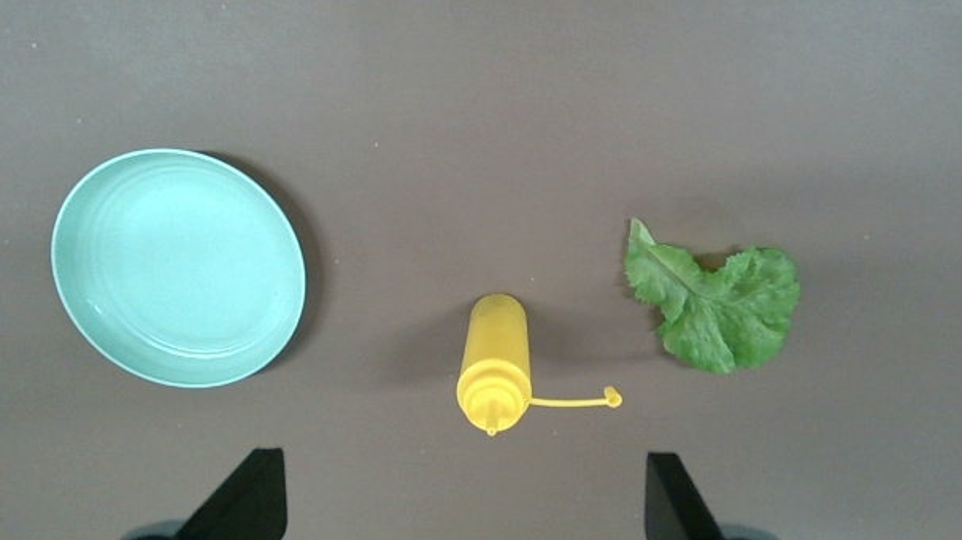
The separation between the fingertips and the green lettuce leaf measures 400 mm.
The camera is separated from the mint-green plate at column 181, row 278 by 505 mm.
Measured from the camera, the yellow squeeze bottle is 380 mm away.
The mint-green plate lies to the gripper's left.
